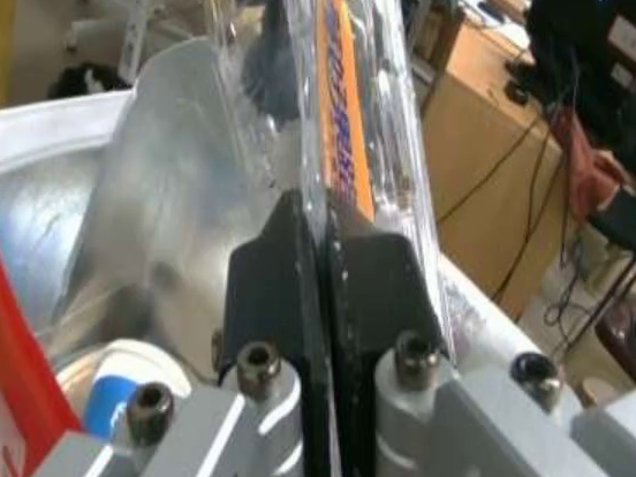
Operator: What's the distance to the point at (43, 274) from the camera position?
Robot: 36.5 cm
Operator: What's the distance to the point at (584, 433) from the camera position?
Robot: 8.8 cm
Operator: What's the distance to the point at (305, 188) from the camera position?
Robot: 13.4 cm
Operator: What's the distance to the point at (191, 146) from the camera position?
Robot: 39.6 cm
Operator: What's the distance to the point at (317, 48) from the camera position?
Robot: 13.3 cm
